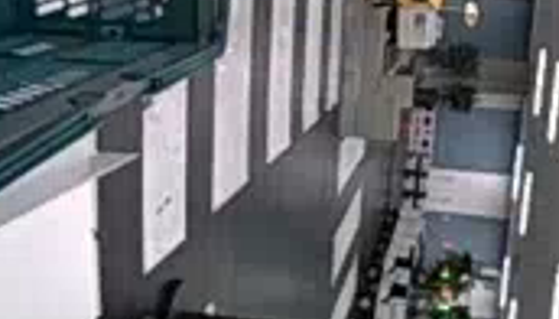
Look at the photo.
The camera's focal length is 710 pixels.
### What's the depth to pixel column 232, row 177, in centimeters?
~360.4 cm

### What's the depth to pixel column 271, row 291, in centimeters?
~468.7 cm

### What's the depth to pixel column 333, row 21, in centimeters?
~584.8 cm

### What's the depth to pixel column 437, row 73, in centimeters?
~1155.5 cm

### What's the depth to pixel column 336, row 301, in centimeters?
~745.6 cm

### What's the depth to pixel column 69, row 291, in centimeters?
~66.1 cm

